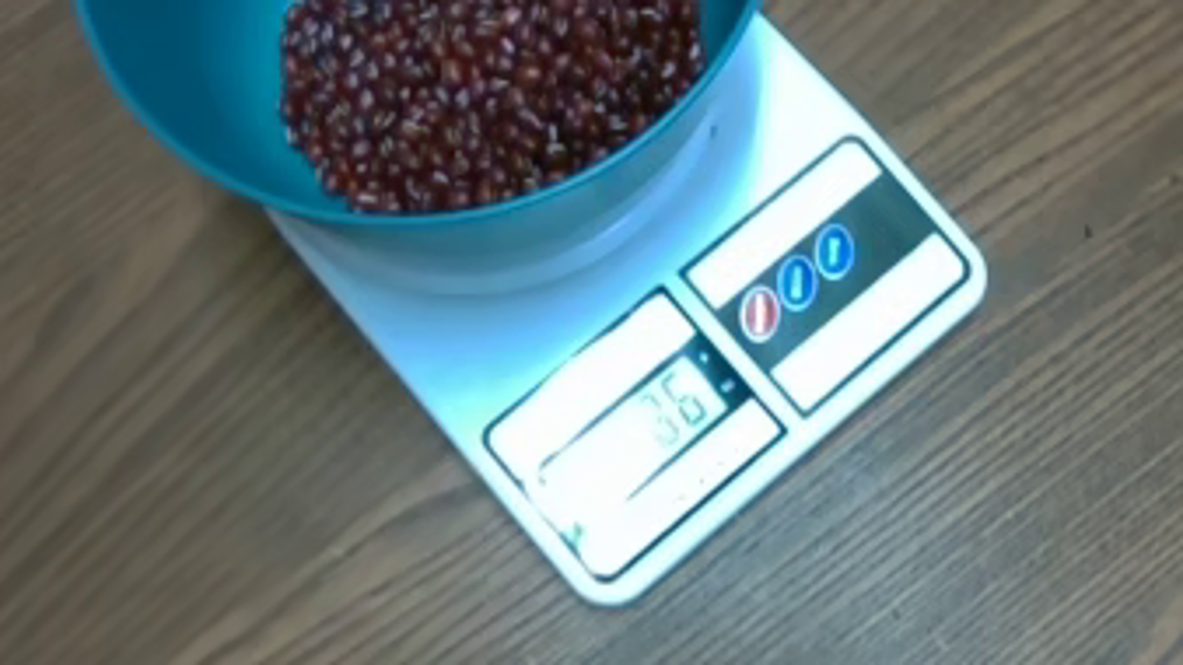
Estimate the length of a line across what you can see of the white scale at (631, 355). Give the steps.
True span ≈ 15.2 cm
Edges: (438, 420), (835, 92)
Span in pixels = √((835 - 438)² + (420 - 92)²) = 515 px
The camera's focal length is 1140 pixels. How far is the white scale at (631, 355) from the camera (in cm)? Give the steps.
Depth = focal length · true span / span in pixels = 1140 · 15.2 / 515 = 33.6 cm
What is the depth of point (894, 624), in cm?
32.8
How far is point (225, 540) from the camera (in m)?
0.337
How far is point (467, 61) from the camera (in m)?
0.313
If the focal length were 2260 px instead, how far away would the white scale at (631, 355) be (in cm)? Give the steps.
Depth = focal length · true span / span in pixels = 2260 · 15.2 / 515 = 66.7 cm
